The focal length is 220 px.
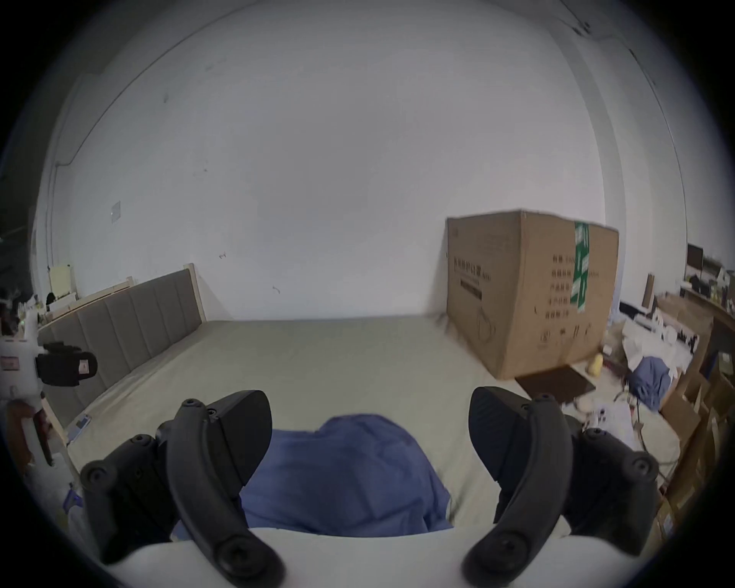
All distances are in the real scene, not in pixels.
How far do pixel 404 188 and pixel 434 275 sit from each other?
46.5 centimetres

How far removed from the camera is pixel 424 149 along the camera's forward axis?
0.911 m

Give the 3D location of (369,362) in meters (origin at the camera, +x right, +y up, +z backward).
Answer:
(0.010, -0.236, -0.730)

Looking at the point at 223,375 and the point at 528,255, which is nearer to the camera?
the point at 528,255

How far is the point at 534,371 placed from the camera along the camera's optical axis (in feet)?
1.813

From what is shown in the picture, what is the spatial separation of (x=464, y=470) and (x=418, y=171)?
115.1cm

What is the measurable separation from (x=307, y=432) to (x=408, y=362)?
407 millimetres

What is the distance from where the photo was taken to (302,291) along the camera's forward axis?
113.7cm

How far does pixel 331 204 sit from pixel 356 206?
0.400 feet

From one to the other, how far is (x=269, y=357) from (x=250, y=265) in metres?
0.591

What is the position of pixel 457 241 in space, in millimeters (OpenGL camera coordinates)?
(408, 238, -910)

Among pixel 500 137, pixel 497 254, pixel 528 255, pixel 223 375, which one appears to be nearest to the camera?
pixel 528 255

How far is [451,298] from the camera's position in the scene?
3.407ft

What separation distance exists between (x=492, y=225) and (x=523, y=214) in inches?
6.30

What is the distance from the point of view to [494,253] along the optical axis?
0.593m

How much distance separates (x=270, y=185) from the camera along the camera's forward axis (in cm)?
97.8

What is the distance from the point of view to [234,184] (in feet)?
3.178

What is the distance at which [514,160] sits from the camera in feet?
2.903

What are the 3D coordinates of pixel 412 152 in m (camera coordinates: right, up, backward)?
(0.227, 0.705, -0.919)

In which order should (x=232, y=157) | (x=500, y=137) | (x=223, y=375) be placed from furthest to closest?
1. (x=232, y=157)
2. (x=500, y=137)
3. (x=223, y=375)

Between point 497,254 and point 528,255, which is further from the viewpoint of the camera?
point 497,254

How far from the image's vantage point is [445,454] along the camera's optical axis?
358mm

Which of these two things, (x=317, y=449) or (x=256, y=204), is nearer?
(x=317, y=449)
